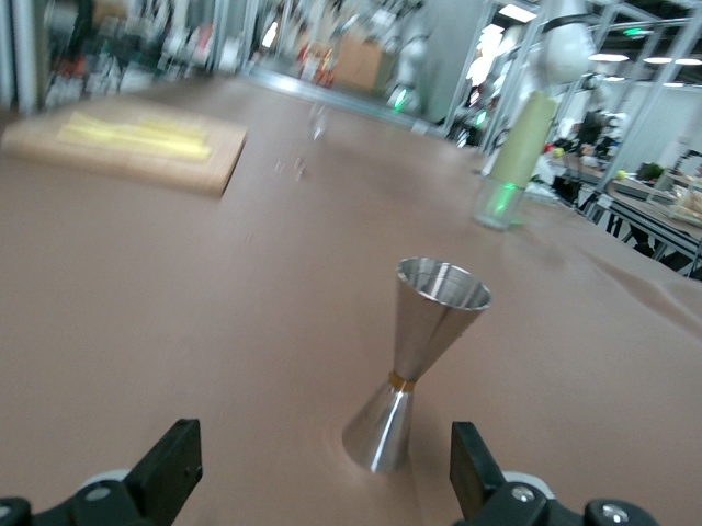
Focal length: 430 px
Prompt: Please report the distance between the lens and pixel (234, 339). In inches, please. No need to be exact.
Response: I'd estimate 12 inches.

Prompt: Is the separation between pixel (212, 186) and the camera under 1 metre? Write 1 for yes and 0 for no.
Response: 1

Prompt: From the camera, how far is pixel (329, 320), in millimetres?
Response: That's 356 millimetres.

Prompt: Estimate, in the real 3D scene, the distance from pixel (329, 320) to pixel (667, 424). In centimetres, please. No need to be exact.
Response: Somewhere around 30 centimetres.

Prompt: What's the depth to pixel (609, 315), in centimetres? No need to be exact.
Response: About 55 centimetres from the camera.

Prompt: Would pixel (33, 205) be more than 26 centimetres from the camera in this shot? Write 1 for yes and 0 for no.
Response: 1

